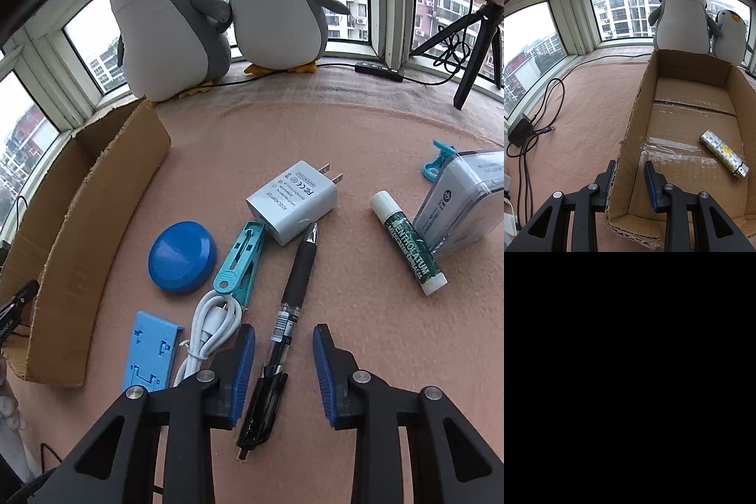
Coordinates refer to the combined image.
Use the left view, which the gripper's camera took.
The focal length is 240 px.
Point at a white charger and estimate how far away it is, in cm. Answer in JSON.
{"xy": [294, 202], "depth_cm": 13.5}
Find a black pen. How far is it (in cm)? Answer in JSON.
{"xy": [282, 326], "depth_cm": 12.3}
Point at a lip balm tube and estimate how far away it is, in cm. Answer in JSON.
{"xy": [408, 241], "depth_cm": 12.5}
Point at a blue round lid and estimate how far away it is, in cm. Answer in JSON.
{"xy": [181, 261], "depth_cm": 14.3}
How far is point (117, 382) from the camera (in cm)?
13.1
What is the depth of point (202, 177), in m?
0.19
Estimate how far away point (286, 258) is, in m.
0.15
